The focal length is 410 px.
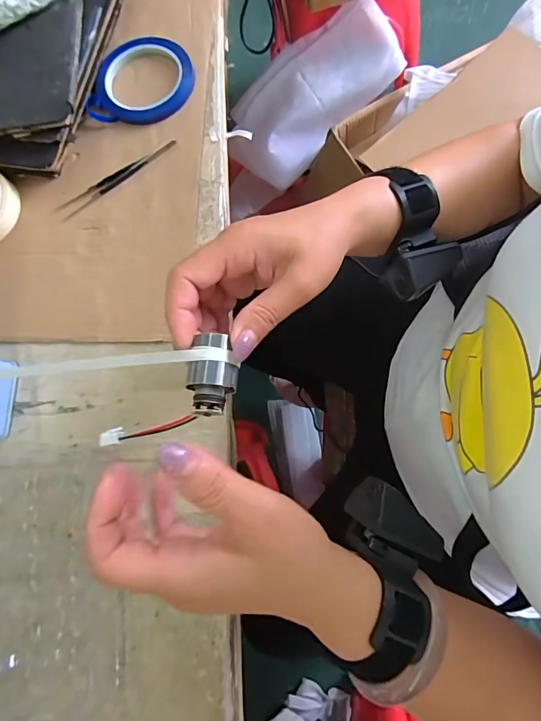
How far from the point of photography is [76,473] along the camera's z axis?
0.371m

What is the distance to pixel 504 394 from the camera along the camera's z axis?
22.9 cm

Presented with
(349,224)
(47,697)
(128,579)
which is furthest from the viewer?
(47,697)

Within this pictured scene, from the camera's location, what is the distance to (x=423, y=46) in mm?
1170

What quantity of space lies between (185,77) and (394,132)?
50.2cm

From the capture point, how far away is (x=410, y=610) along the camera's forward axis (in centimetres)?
23.4

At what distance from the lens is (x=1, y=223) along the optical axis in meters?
0.404

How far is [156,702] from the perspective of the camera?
340mm

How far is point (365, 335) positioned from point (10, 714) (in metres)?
0.450

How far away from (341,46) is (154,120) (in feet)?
1.921

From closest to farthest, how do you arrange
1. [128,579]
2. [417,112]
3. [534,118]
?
[128,579] → [534,118] → [417,112]

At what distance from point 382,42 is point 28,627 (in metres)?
1.035

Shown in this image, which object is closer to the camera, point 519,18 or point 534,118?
point 534,118

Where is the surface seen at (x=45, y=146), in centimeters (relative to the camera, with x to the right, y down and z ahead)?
(-20.8, -20.6, 39.1)

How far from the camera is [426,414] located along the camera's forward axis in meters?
0.362

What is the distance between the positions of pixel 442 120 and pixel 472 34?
78.6cm

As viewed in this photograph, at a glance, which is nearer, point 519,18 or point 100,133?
point 100,133

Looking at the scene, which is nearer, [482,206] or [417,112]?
[482,206]

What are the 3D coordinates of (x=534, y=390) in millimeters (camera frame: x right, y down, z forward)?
(142, 14, 211)

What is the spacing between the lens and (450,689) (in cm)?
23.8

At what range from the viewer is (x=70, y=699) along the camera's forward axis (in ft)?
1.106

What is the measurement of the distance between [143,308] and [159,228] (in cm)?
8.0

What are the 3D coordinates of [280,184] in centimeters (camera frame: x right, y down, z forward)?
(3.0, -43.7, 96.6)
